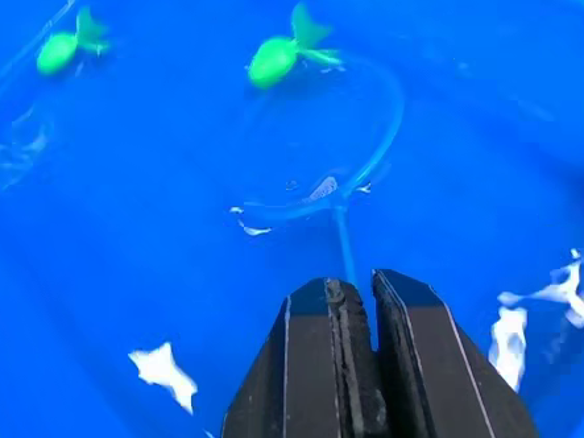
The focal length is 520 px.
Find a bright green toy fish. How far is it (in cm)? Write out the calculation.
Pixel: (277, 56)
Edge pixels: (254, 54), (330, 30)
Span in the image = √((330 − 254)² + (54 − 30)²) = 80 px
True span ≈ 3.0 cm
Distance = focal length × true span / span in the image = 520 × 3.0 / 80 = 19.5 cm
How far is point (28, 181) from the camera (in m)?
0.226
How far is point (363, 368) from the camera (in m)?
0.068
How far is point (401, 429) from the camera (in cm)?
6.4
